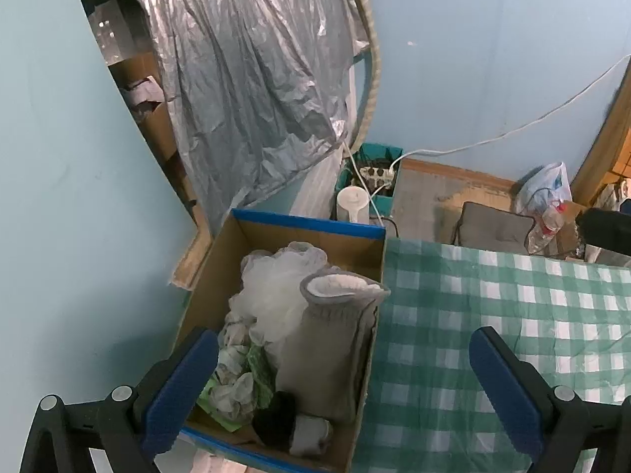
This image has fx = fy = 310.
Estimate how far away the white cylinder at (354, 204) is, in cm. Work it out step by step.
Real span ≈ 11.7 cm
Edges: (337, 204), (368, 204)
Span in the image = 368 - 337 = 31 px
Distance = focal length × real span / span in the image = 310 × 11.7 / 31 = 117.0 cm
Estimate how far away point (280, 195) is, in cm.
82.2
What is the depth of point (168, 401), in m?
0.070
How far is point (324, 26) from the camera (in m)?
0.676
